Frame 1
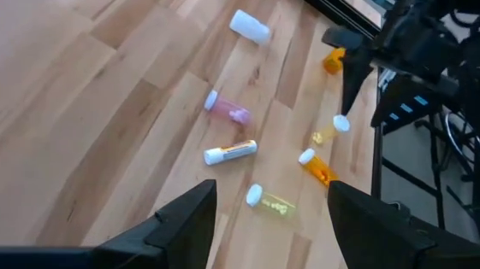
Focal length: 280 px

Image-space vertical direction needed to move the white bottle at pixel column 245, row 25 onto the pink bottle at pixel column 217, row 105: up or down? Down
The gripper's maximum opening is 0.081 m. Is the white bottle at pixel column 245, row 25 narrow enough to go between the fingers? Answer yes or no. Yes
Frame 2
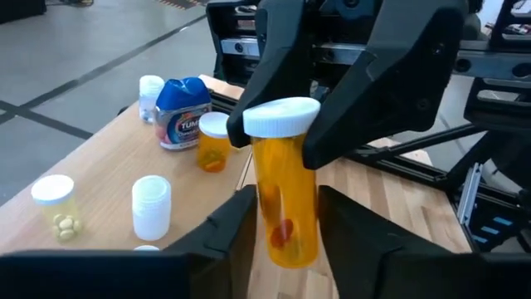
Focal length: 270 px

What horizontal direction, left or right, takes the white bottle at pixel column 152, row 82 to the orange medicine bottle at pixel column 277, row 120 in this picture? Right
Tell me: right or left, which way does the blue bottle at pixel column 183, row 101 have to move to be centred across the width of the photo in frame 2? Right
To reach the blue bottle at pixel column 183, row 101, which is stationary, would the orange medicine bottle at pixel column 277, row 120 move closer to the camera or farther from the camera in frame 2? Farther
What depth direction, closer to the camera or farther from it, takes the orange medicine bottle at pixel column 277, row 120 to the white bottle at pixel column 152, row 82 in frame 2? Farther
